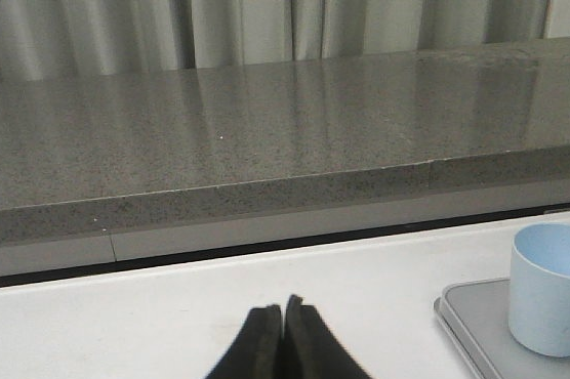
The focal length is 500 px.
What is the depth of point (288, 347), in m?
0.107
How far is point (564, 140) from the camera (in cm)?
61.8
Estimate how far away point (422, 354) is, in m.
0.448
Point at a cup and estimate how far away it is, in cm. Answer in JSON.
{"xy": [561, 288], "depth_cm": 34.7}
